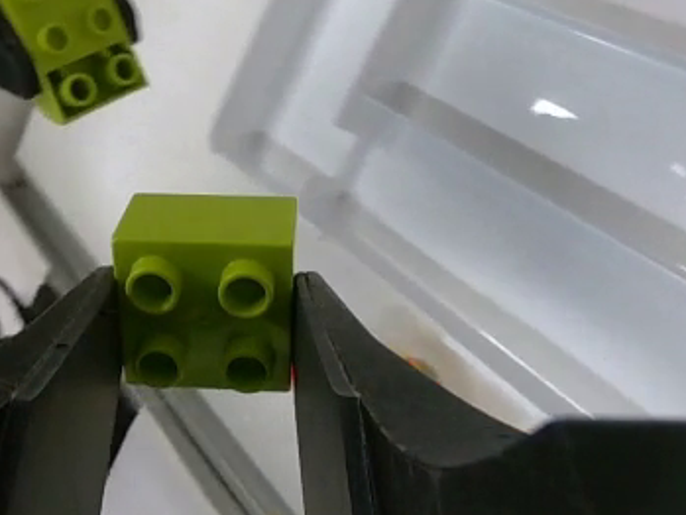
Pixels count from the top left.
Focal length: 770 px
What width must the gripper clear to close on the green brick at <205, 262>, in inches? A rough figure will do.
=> 1in
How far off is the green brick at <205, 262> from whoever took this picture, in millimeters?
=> 132mm
